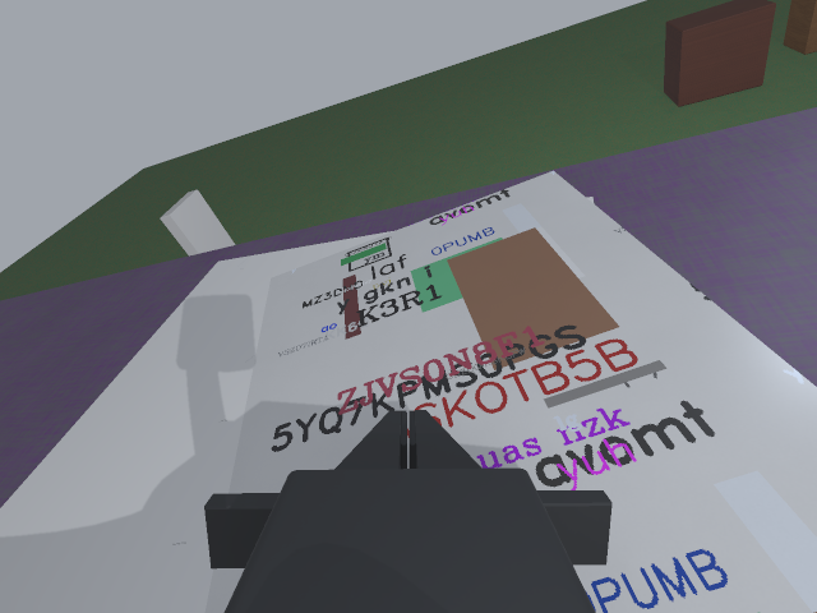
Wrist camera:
**How far does the spot at (344, 302) sit from the gripper fingertips (cm)?**
11.0 centimetres

**Would you say the sheet of paper @ (554, 393) is less than 4 centimetres from the gripper's fingertips? Return a boolean.**
false

**Tell me the up/down offset of the spot at (647, 345) relative to the end effector's line of sight in the wrist image. Report lengths in cm.**
up 3.0 centimetres

**What's the distance to the spot at (647, 345) from the camera position (cm)?**
16.6 centimetres

**Per the end effector's camera, does it need to go up or down to point at the spot at (74, 286)?**
up

**Which way, and how far, should the hand shift sideways to be centered on the spot at (74, 286) (cm)?**
left 33.6 centimetres

**How big is the sideways gap from the hand to the spot at (647, 345), and which way (cm)?**
right 9.2 centimetres

